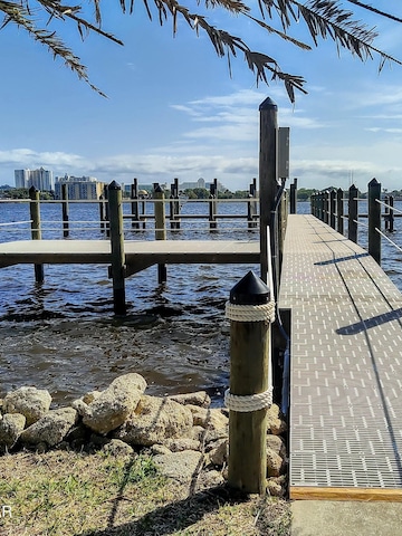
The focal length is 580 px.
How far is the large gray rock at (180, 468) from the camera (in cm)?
342.7
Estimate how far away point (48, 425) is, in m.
3.94
